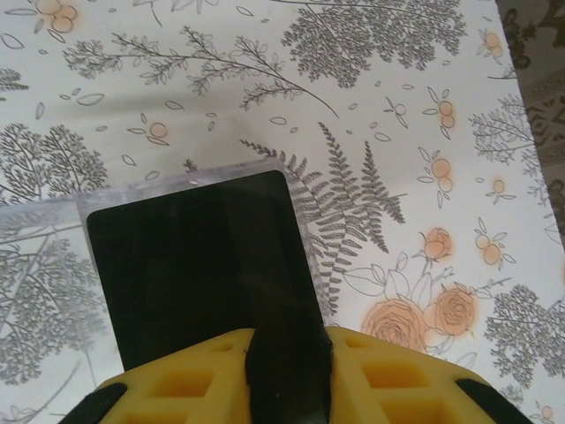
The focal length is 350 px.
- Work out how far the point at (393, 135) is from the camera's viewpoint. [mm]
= 196
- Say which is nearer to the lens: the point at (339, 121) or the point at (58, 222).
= point at (58, 222)
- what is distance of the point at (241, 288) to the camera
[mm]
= 106
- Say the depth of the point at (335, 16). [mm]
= 192
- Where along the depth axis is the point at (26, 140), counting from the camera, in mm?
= 147
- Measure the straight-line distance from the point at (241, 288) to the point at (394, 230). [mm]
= 113
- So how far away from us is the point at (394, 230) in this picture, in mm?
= 191
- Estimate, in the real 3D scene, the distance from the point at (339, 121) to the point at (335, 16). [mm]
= 61
